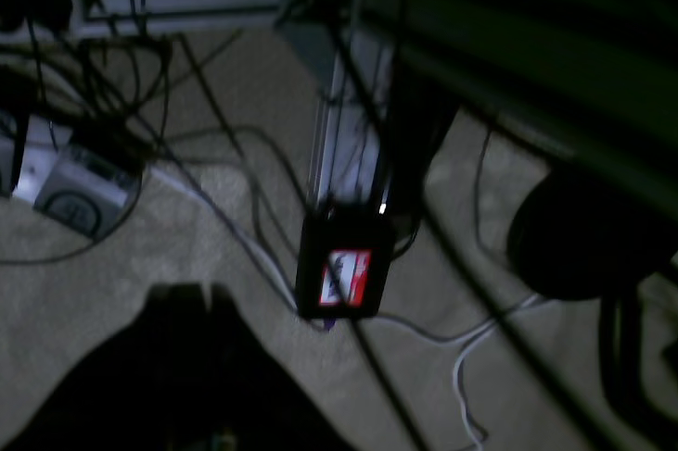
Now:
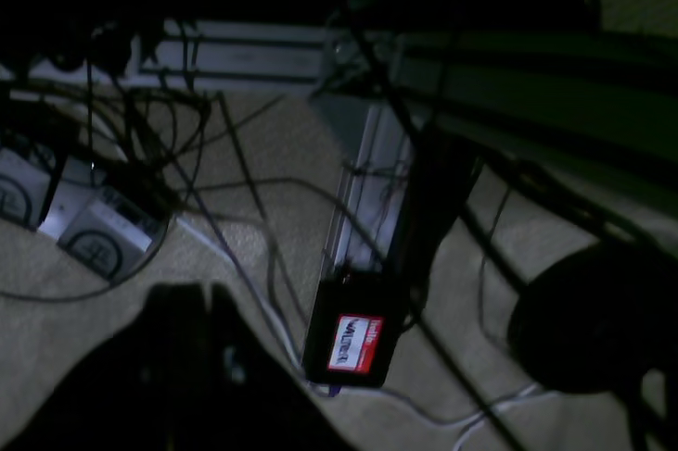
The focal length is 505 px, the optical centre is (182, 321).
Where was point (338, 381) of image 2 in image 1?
[331, 315]
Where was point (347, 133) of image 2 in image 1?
[317, 62]
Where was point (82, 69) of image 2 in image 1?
[23, 29]
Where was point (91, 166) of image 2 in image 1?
[50, 128]
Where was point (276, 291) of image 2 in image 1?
[263, 230]
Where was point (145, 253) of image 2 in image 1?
[123, 207]
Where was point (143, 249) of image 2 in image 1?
[120, 204]
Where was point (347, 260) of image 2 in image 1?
[330, 194]
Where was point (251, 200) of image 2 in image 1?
[226, 140]
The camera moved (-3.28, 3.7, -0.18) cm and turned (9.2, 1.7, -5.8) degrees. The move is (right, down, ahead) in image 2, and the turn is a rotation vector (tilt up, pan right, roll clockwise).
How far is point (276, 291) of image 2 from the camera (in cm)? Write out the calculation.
Same point in image 1: (263, 230)
Lens distortion: small
With the camera's turn undone = (263, 230) rotated by (-9.2, -1.7, 5.8) degrees = (251, 320)
Parallax in y = 320 - 291 = 29 px
Pixels from centre = 320 - 321 = -1 px
Depth = (focal length * move down - pixels from centre * move ahead) / parallax = (505 * 3.7 - (-1) * (-0.18)) / 29 = (1868.5 - 0.18) / 29 = 1868.32 / 29 = 64.4 cm
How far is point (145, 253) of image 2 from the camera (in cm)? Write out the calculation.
Same point in image 1: (123, 207)
Lens distortion: small
With the camera's turn undone = (123, 207) rotated by (-9.2, -1.7, 5.8) degrees = (117, 284)
Parallax in y = 284 - 253 = 31 px
Pixels from centre = 284 - 321 = -37 px
Depth = (focal length * move down - pixels from centre * move ahead) / parallax = (505 * 3.7 - (-37) * (-0.18)) / 31 = (1868.5 - 6.66) / 31 = 1861.84 / 31 = 60.1 cm
